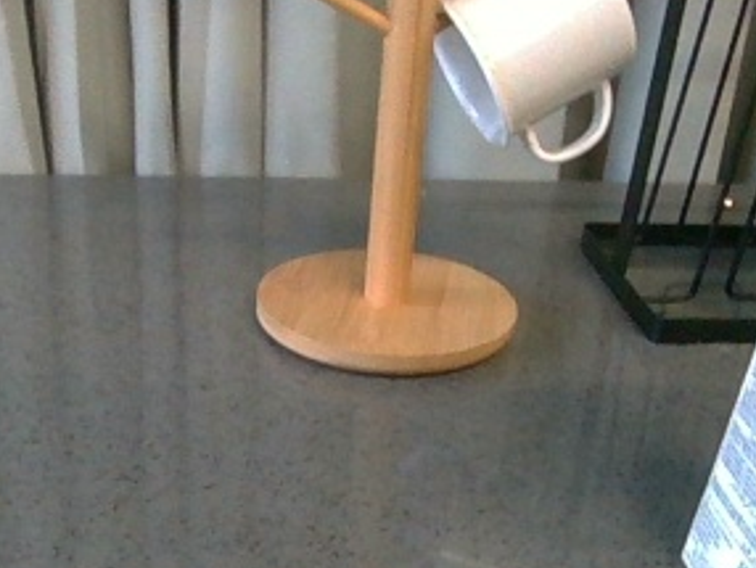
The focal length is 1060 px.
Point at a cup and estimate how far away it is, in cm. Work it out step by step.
Position in the image: (543, 35)
Edges: (461, 104), (629, 11)
Apparent span = √((629 - 461)² + (104 - 11)²) = 192 px
True span ≈ 7.9 cm
Depth = focal length × true span / apparent span = 1060 × 7.9 / 192 = 43.6 cm
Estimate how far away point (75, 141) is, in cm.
72.2
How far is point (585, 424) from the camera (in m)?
0.449
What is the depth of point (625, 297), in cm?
55.4
